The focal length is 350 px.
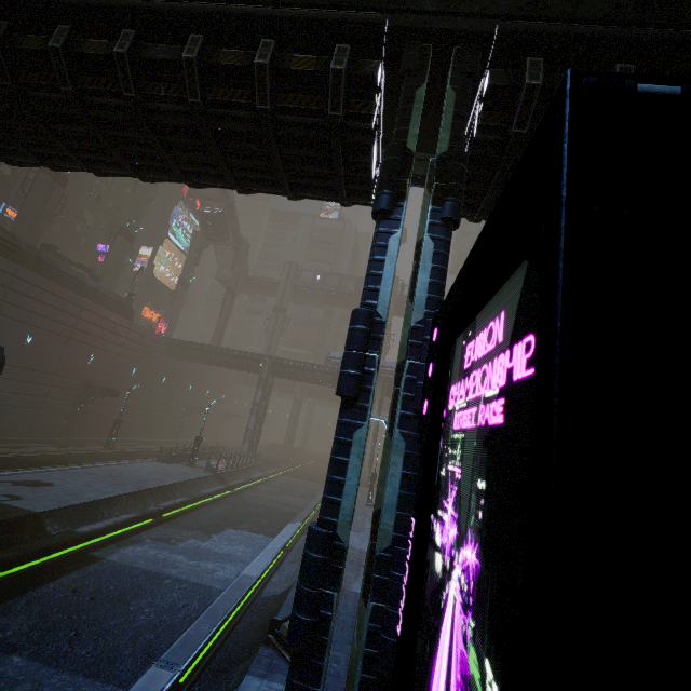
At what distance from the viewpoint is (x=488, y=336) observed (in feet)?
5.74

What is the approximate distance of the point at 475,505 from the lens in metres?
1.51

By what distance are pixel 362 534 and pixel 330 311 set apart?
53.5m

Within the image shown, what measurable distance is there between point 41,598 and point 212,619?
16.7 feet

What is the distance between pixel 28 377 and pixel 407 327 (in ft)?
104

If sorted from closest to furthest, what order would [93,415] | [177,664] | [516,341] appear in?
1. [516,341]
2. [177,664]
3. [93,415]

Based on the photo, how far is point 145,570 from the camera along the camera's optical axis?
40.8 ft

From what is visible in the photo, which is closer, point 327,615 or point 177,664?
point 327,615

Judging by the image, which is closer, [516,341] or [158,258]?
[516,341]

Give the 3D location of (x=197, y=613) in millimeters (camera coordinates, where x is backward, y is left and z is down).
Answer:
(-10461, 4495, 8124)

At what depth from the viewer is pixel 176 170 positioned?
26.6 feet

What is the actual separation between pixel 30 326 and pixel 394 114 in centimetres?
3101

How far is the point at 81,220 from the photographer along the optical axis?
40.8 m

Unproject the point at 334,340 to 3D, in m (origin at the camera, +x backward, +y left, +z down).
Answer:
(-68.38, 2.24, -0.96)

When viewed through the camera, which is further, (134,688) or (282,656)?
(282,656)

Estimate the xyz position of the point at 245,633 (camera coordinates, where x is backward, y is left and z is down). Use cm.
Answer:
(-969, 280, 807)

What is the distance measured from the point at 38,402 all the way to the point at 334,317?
1881 inches

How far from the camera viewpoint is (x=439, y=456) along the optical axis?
2422 mm

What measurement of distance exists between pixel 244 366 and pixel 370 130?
3763 centimetres

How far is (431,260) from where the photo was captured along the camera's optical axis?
5238 mm

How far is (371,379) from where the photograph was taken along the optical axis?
4.81 m

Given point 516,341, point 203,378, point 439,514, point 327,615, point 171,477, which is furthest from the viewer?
point 203,378

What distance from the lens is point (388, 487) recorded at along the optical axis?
4.43 metres
